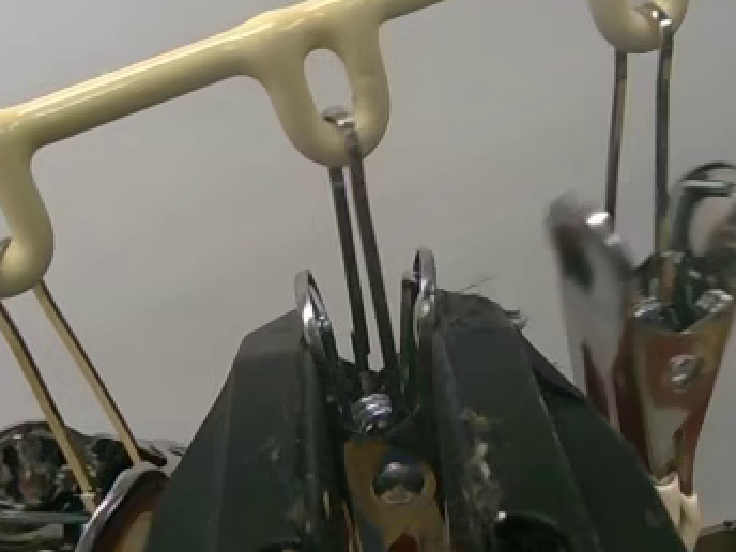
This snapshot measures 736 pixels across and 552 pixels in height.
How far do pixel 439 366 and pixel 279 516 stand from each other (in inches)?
0.97

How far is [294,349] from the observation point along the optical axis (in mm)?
95

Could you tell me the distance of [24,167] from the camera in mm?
109

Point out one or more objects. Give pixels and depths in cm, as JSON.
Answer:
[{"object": "metal clip", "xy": [375, 416], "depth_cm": 10.0}]

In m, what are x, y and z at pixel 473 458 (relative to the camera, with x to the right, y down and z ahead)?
(0.009, 0.015, 0.071)

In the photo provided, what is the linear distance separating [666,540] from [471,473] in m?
0.01

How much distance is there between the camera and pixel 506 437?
72 millimetres

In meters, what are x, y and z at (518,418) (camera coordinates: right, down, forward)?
(0.013, 0.012, 0.074)

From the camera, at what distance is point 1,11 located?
0.64 metres

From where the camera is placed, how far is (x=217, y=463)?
0.07 metres

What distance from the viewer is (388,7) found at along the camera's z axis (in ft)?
0.38

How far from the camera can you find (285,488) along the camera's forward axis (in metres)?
0.07

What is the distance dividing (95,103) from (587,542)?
3.18 inches

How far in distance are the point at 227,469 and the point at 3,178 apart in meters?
0.06

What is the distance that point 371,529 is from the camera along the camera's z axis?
102 mm
